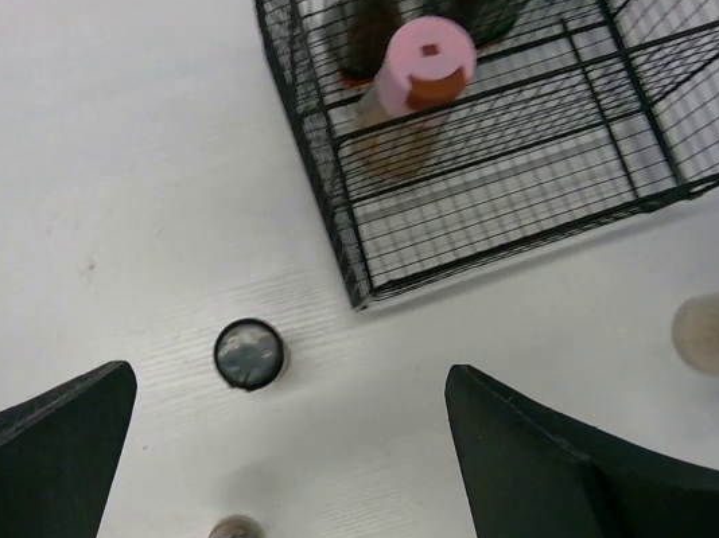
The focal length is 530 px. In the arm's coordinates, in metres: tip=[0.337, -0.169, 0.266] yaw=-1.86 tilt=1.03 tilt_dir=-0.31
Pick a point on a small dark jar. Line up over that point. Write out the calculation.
Small dark jar: pixel (249, 354)
Where the gripper would land: (292, 386)
Error right in the picture ≈ -0.025 m
Error up in the picture ≈ 0.017 m
Picture right, in the arm's axes = (cos(yaw), sin(yaw)) = (cos(-1.86), sin(-1.86)) = (-0.285, -0.958)
Picture up, in the arm's axes = (-sin(yaw), cos(yaw)) = (0.958, -0.285)
Move = error right * picture right + error up * picture up = -0.025 * (-0.285, -0.958) + 0.017 * (0.958, -0.285) = (0.023, 0.019) m
Target = tip + move = (0.337, -0.169) + (0.023, 0.019) = (0.360, -0.150) m
Length of the move = sqrt(0.023^2 + 0.019^2) = 0.030 m
Lined up to begin with (within 0.02 m)? 0.030 >= 0.02, so no
